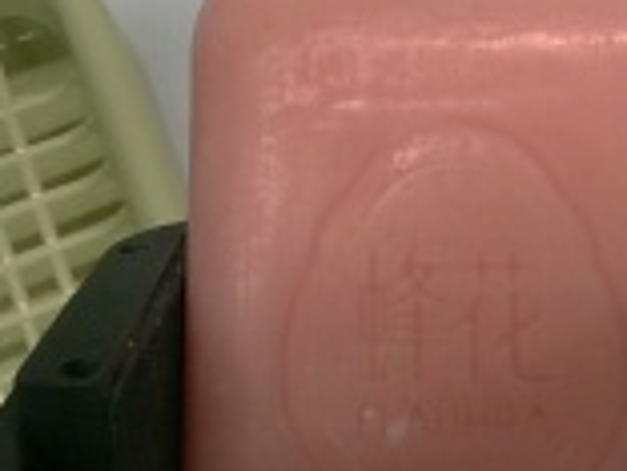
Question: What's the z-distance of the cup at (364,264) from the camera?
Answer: not found

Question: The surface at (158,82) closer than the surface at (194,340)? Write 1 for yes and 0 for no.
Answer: 0

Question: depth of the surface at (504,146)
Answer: ~7.9 cm

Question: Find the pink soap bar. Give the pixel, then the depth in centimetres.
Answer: (444,340), 7.9 cm

